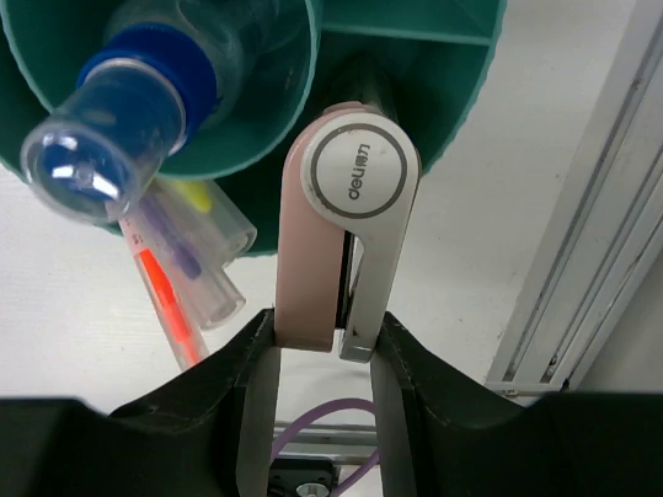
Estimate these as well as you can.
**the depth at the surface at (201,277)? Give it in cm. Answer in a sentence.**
Along the camera's viewing axis, the surface at (201,277) is 12.6 cm out.

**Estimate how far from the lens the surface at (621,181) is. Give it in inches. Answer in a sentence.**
Along the camera's viewing axis, the surface at (621,181) is 10.5 in out.

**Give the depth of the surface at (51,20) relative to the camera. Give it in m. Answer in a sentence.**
In camera coordinates, the surface at (51,20) has a depth of 0.103 m.

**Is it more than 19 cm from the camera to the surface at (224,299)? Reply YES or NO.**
NO

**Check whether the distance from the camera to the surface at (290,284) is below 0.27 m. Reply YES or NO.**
YES

